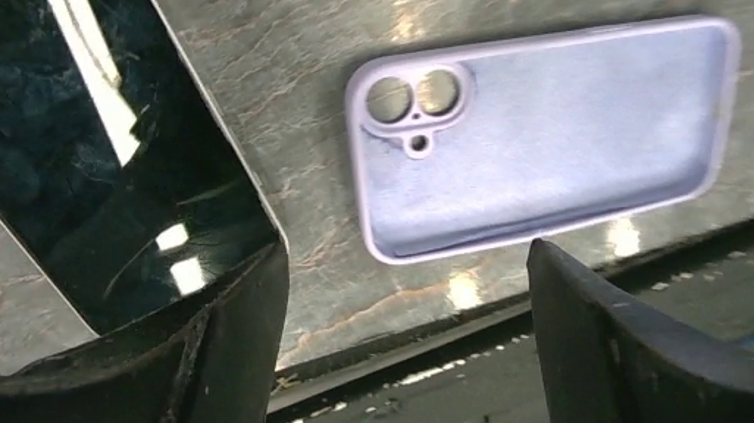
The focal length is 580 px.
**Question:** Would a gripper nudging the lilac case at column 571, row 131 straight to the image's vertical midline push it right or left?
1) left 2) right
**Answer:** 1

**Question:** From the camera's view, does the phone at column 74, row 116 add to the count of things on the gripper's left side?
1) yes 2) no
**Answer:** 1

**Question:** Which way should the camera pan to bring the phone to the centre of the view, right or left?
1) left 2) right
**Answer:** 1

